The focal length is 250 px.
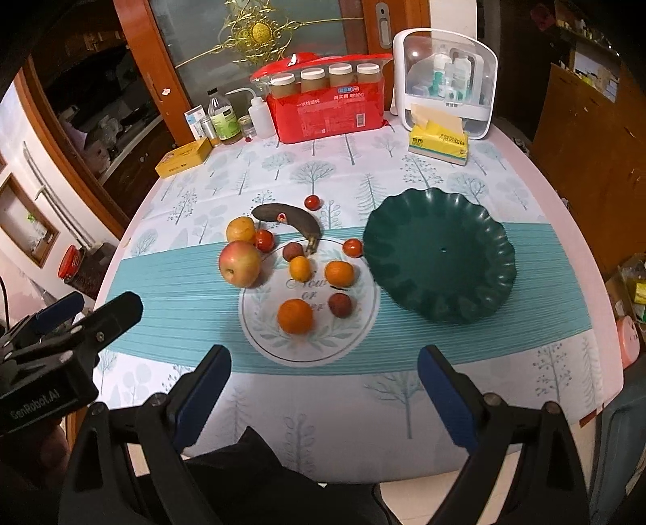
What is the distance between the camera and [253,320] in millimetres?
338

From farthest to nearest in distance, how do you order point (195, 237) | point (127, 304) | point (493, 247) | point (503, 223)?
point (195, 237), point (503, 223), point (493, 247), point (127, 304)

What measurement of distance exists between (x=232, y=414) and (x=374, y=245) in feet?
1.004

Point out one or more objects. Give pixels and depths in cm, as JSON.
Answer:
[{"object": "red apple", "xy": [240, 263], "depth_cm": 32.8}, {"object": "dark banana", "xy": [288, 220], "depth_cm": 39.7}, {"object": "empty dark green scalloped plate", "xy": [439, 254], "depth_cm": 33.8}]

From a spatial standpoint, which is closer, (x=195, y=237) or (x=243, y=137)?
(x=195, y=237)

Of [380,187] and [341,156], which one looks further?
[341,156]

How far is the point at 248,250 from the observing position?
334 mm

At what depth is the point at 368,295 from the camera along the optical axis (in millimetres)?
332

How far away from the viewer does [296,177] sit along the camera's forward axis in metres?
0.494

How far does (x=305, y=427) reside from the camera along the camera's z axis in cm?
25.4

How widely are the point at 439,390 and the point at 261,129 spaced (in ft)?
2.444

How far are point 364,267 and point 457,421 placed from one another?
293 mm

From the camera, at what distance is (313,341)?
31.0cm

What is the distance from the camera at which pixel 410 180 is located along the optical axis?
44.1cm

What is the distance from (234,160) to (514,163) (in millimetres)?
752

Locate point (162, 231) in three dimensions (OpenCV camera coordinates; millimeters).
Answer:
(-381, -110, 487)

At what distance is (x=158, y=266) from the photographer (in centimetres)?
43.0

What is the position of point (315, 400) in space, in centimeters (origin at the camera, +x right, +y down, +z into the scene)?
(-1.0, 14.6, 27.1)
